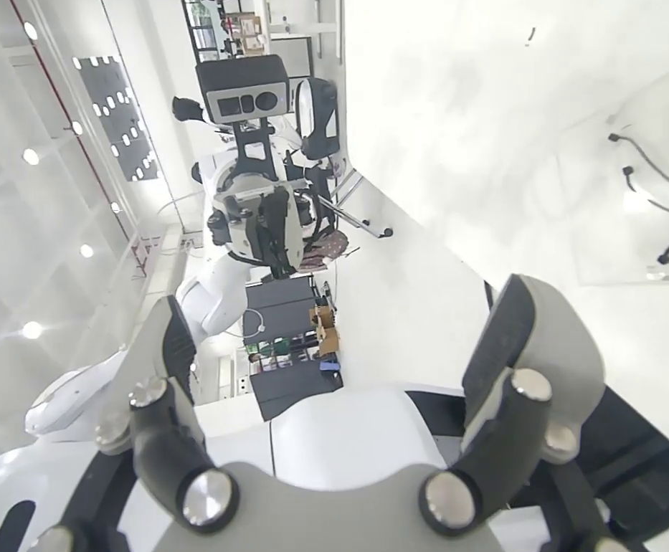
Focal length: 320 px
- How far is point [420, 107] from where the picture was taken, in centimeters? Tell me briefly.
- Depth: 39.3 cm.
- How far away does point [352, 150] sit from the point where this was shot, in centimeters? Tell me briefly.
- Roughly 67.0 cm from the viewpoint.
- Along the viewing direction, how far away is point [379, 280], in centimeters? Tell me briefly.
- Depth: 271.2 cm.
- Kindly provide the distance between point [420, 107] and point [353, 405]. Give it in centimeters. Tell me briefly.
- roughly 40.0 cm
